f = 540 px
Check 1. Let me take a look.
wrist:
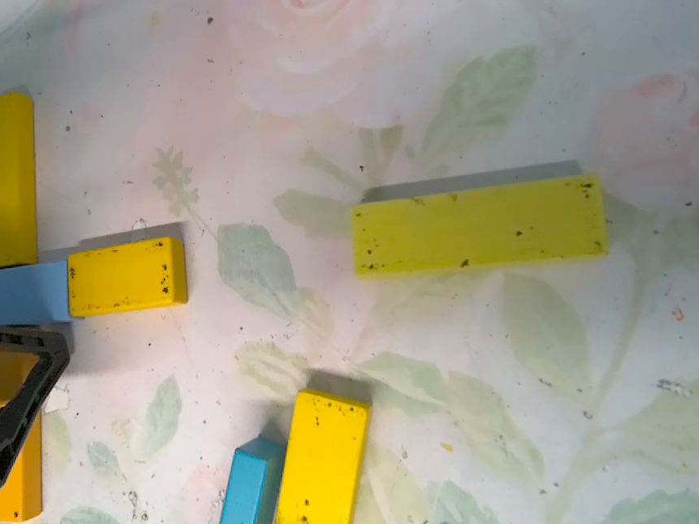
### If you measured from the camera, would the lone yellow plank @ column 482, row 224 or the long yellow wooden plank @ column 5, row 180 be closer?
the lone yellow plank

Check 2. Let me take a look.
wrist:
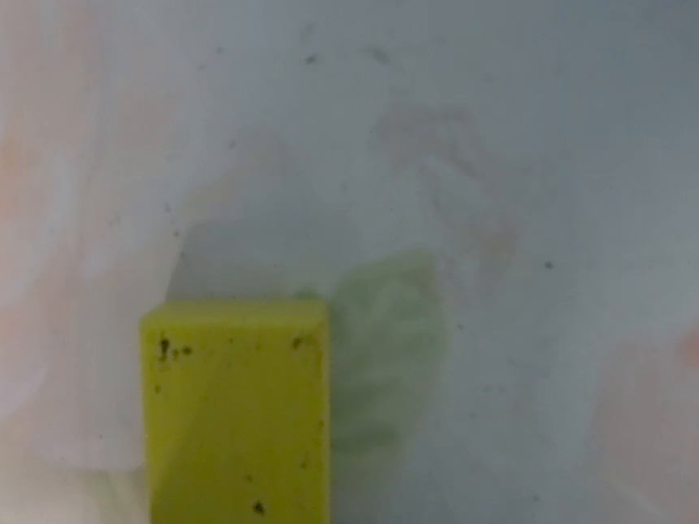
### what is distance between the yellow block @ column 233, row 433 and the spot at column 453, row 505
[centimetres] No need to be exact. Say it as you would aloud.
four centimetres

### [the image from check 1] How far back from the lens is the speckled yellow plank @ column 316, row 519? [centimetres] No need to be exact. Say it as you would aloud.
twenty-two centimetres

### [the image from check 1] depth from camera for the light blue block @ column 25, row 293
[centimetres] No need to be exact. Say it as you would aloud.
twenty-five centimetres

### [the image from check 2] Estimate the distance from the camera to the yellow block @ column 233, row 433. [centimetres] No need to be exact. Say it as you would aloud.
eight centimetres

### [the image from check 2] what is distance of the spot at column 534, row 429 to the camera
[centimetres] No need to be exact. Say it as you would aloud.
ten centimetres

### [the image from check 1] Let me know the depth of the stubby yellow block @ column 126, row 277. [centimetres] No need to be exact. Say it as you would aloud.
twenty-four centimetres

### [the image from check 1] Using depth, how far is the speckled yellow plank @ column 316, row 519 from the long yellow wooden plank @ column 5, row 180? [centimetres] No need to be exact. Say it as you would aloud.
twenty-two centimetres

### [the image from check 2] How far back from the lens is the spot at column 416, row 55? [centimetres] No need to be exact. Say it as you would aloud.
nine centimetres

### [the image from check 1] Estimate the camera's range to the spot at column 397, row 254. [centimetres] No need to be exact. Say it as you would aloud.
twenty-three centimetres

